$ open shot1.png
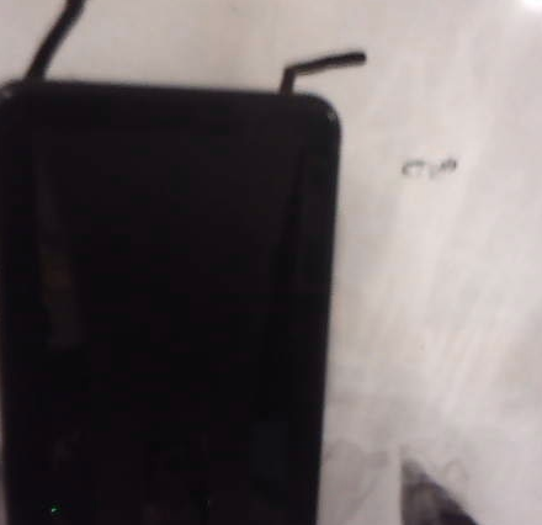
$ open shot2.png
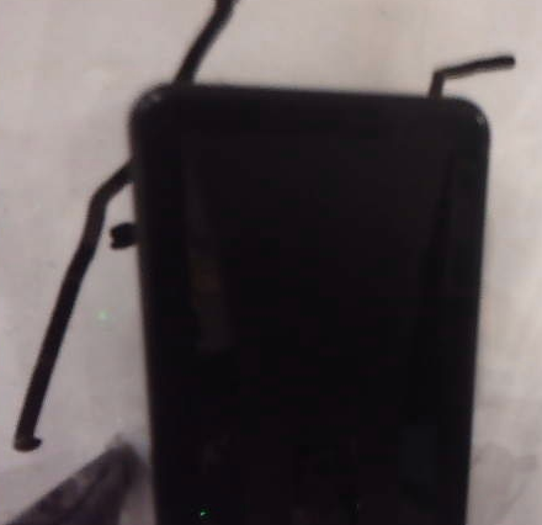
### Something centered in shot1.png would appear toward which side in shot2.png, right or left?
Right.

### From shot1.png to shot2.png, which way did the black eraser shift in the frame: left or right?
Right.

